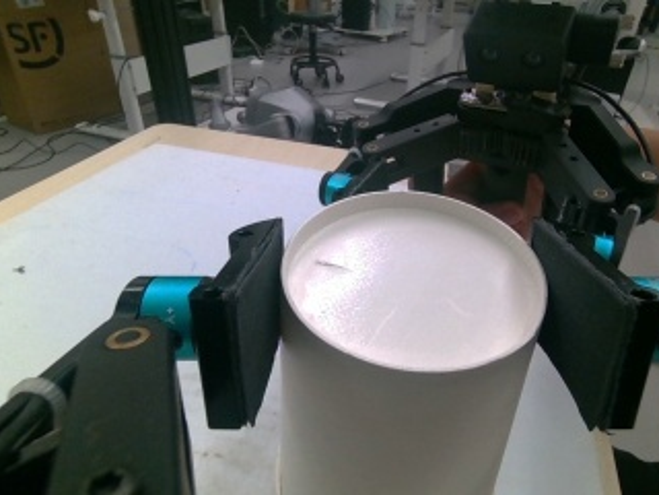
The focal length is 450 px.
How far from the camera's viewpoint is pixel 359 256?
8.7cm

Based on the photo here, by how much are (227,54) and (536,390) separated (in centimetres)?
270.6

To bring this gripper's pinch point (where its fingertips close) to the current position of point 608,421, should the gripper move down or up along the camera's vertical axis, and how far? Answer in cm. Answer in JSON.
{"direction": "down", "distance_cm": 2.1}

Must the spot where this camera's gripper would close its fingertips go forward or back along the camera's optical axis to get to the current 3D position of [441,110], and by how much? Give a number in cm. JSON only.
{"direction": "forward", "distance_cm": 10.3}

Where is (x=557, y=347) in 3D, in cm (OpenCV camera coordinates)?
(4.4, 1.9, 8.2)

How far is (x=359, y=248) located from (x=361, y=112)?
2768 mm

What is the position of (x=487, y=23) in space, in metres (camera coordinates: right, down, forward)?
(0.064, -0.091, 0.177)

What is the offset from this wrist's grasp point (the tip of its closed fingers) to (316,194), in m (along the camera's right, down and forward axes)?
(-0.032, -0.064, 0.377)

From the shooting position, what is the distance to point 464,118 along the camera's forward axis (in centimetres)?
20.2

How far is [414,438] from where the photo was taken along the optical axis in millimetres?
75

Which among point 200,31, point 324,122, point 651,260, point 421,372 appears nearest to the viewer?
point 421,372

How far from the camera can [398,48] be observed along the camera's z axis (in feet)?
14.38

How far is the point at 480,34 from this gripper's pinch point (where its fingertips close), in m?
0.12

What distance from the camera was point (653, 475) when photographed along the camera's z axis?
33.2cm

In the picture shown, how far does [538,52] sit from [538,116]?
0.084 ft

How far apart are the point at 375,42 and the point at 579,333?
504.5cm

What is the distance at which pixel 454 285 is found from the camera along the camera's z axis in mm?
81

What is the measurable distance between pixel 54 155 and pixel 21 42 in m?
0.54

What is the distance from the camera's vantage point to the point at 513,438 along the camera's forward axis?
0.25 meters

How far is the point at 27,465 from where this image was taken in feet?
0.20

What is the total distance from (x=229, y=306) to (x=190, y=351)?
14mm

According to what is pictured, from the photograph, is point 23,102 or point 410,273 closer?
point 410,273

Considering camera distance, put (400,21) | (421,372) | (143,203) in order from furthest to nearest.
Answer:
(400,21), (143,203), (421,372)

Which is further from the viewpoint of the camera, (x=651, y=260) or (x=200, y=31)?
(x=200, y=31)

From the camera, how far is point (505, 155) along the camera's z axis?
197 millimetres

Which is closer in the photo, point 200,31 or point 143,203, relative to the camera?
point 143,203

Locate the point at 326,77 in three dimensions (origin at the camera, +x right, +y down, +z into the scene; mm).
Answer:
(-15, -1239, 3267)
